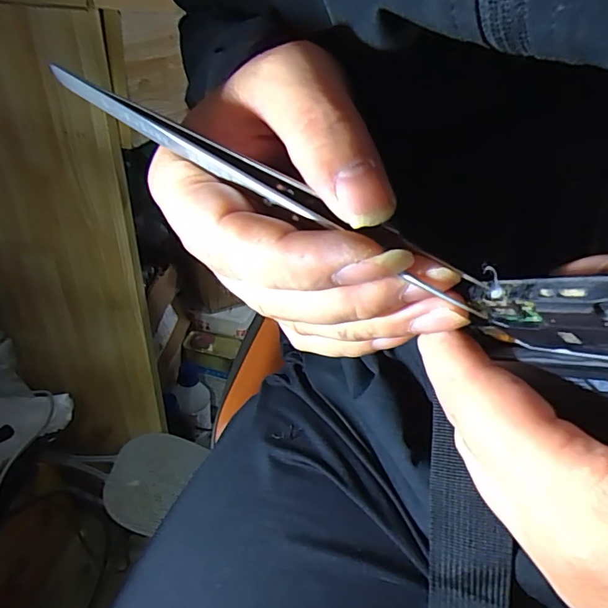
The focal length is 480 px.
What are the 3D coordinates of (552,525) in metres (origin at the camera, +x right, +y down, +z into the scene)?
(0.055, 0.049, 0.105)

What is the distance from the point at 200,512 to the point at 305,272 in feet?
0.633

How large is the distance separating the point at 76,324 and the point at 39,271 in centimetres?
7.9

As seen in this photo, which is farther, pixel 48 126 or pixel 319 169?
pixel 48 126

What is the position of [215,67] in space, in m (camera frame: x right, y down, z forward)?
(-0.041, -0.110, 0.221)

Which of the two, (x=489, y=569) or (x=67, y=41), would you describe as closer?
(x=489, y=569)

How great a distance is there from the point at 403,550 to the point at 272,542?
68 mm

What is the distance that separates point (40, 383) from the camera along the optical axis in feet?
2.221

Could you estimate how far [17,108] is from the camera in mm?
471

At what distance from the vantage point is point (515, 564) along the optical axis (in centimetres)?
18.7

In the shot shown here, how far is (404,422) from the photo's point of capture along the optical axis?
22.5cm

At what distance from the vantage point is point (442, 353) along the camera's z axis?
142 mm

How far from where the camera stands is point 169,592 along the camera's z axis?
0.761 feet

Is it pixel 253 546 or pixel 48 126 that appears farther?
pixel 48 126

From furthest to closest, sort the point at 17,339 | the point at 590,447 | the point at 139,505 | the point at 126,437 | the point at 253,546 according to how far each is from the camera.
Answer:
the point at 126,437 > the point at 17,339 > the point at 139,505 > the point at 253,546 > the point at 590,447

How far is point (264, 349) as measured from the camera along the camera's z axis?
0.464 metres

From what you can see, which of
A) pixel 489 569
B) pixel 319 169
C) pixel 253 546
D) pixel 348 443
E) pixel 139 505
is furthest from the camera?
pixel 139 505

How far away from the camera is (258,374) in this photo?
0.450 meters

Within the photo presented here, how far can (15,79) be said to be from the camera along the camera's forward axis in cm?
45.3

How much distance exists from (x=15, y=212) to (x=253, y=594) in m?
0.505

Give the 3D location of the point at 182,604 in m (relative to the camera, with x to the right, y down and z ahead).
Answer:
(-0.058, 0.142, 0.225)

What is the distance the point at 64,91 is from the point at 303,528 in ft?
1.468

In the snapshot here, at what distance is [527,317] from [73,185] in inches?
19.73
